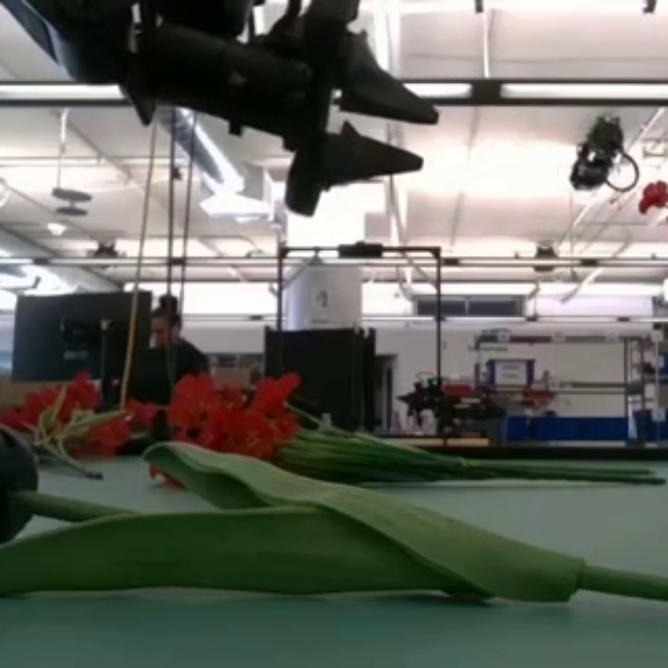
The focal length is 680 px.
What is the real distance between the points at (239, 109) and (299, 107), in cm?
4.7
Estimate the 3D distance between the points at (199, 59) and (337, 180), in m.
0.128
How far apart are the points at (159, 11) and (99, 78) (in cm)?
6.5
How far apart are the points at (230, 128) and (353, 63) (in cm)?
11.1
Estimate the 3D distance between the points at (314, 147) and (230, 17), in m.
0.109
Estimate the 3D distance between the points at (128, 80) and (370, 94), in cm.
17.0
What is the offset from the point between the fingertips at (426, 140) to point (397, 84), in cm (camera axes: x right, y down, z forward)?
-2.2, -3.0, -3.2
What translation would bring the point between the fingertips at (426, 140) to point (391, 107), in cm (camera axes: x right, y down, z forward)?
-2.6, -1.0, -4.3
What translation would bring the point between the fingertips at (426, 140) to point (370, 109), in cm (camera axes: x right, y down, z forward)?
-4.1, -0.8, -4.4
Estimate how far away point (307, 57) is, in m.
0.441
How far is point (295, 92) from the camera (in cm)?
47.8
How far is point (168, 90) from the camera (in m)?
0.485
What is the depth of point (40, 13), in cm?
44.1
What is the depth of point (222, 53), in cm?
47.5
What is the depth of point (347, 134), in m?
0.545
